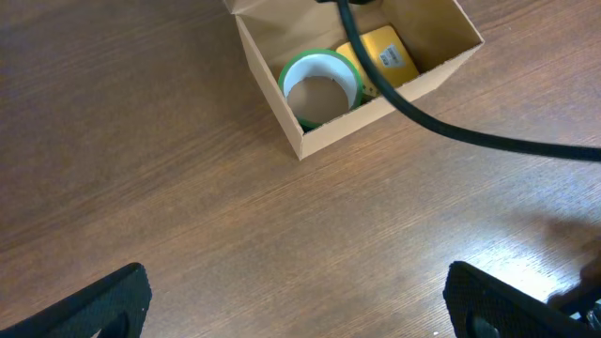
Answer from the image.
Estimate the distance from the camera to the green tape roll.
34.8 cm
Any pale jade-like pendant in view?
no
